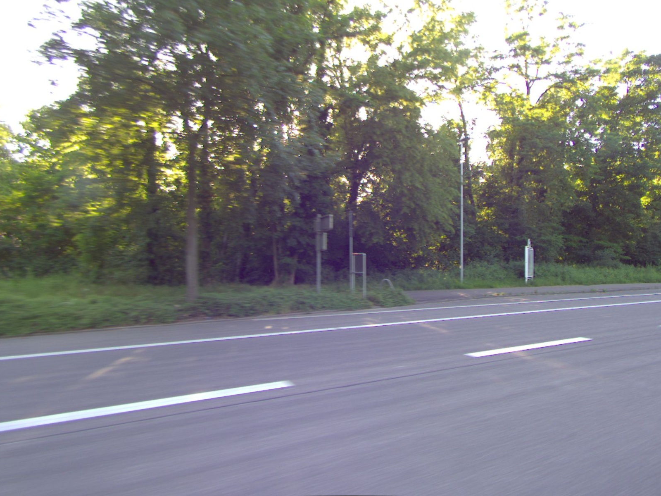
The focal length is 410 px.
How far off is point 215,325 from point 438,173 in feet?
56.5

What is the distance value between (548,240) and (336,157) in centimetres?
2530

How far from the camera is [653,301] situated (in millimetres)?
13695

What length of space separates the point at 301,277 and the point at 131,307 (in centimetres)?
1213

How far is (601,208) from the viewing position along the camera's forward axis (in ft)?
115

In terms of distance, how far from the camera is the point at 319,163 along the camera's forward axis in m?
11.9

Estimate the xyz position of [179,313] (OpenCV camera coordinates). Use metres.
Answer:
(-4.00, 1.69, 11.09)

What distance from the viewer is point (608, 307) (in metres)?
11.9

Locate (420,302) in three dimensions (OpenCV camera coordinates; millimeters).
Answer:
(3394, 1966, 15095)

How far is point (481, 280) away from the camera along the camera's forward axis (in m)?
23.9

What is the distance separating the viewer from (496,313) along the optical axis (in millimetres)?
10954

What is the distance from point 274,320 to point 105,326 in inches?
155

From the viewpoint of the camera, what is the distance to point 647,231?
3557cm

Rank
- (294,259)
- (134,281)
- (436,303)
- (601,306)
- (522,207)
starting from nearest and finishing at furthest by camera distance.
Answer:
(601,306), (436,303), (134,281), (294,259), (522,207)

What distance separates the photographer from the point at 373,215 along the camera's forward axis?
21.9 meters

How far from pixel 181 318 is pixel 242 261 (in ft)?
44.3

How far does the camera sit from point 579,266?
96.2 feet

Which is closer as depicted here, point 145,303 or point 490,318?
point 490,318

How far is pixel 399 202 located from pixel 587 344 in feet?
52.8

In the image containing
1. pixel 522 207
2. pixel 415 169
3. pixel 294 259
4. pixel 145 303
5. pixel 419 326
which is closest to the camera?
pixel 419 326

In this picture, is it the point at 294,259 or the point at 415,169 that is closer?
the point at 415,169

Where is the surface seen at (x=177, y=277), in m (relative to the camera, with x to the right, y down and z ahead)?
(-7.51, 1.40, 20.51)

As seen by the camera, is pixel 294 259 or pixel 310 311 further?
pixel 294 259
